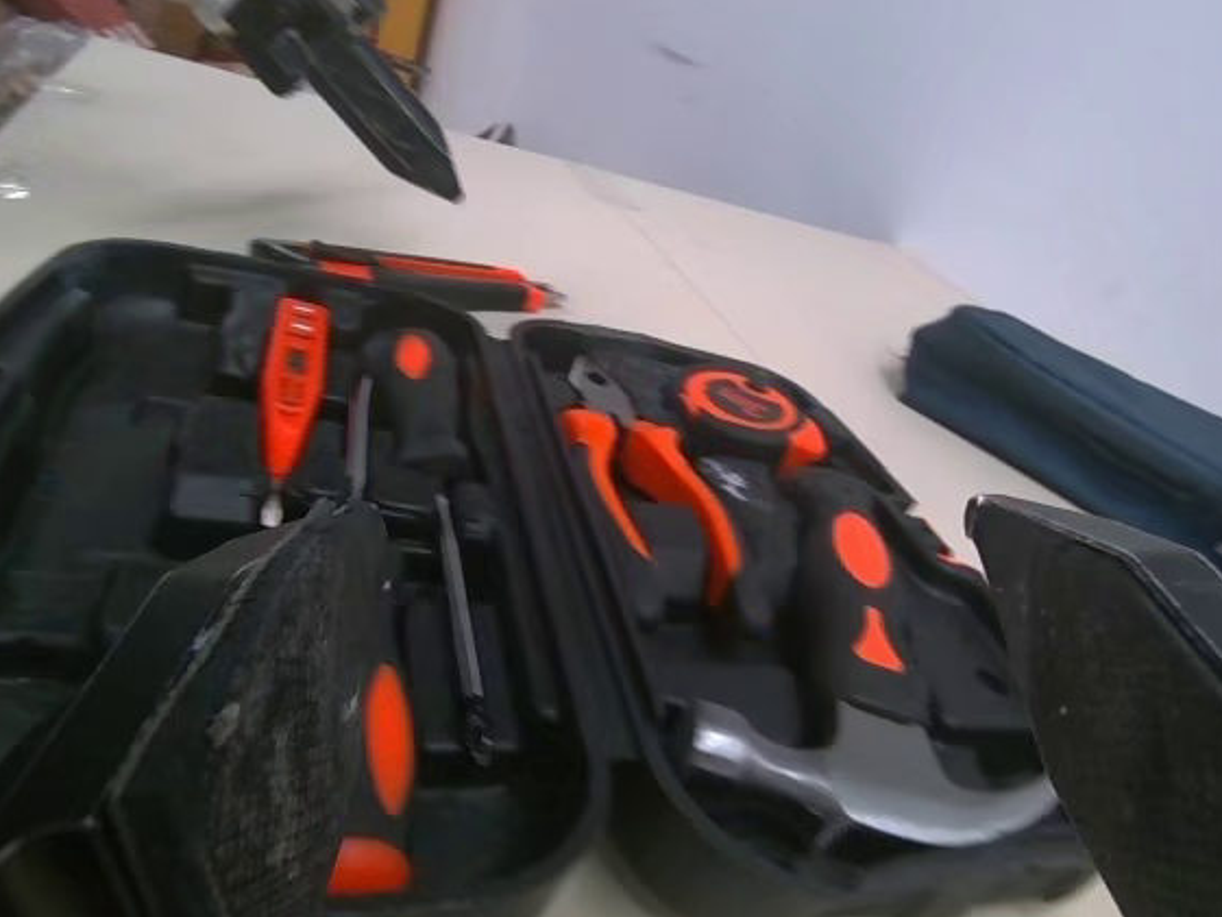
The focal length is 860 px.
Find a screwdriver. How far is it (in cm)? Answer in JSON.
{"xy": [297, 356], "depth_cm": 27.1}
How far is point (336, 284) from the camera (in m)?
0.318
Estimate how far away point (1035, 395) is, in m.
0.465
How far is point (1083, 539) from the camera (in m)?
0.076
